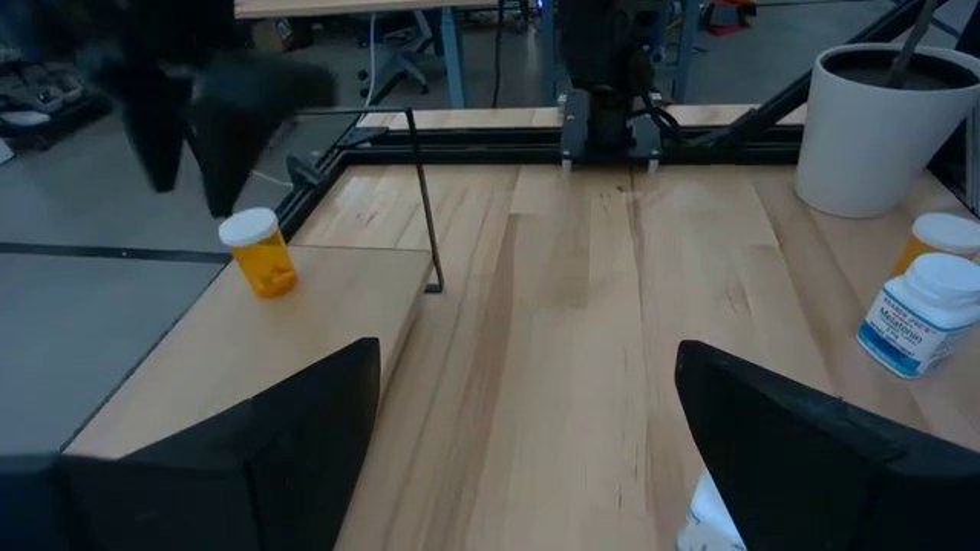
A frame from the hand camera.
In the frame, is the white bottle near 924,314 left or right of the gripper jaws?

right

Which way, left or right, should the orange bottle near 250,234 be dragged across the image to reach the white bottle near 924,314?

right

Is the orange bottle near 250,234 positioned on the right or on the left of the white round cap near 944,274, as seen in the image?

left

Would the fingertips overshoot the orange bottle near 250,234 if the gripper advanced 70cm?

yes

